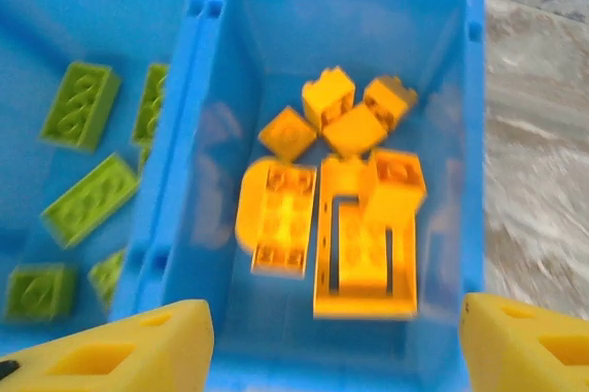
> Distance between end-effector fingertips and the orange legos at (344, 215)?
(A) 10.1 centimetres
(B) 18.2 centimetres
(B)
